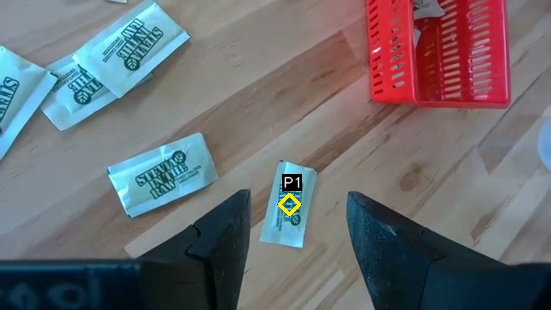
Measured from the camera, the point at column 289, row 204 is 22 centimeters away.
